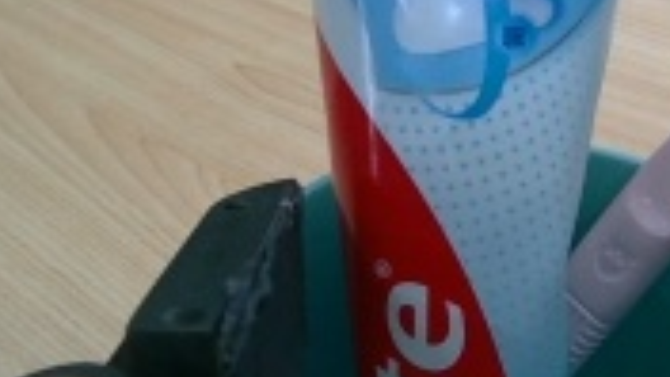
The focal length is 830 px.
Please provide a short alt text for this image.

A toothpaste tube in a green container beside a dark gripper finger.

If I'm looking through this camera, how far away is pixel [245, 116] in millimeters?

approx. 314 millimeters

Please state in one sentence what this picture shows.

The picture shows a red and white toothpaste tube standing in a green container, with a dark gripper finger close beside it.

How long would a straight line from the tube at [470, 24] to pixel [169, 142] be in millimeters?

approx. 221 millimeters

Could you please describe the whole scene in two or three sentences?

A tube with a red and pale blue printed design stands upright in a green container, next to a pale pink object that resembles a toothbrush handle. A dark gripper finger is visible at the lower left. The background is a light surface with a wood grain pattern.

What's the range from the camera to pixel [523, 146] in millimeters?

approx. 99 millimeters

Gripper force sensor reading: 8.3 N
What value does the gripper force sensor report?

8.3 N

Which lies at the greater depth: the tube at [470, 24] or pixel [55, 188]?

pixel [55, 188]

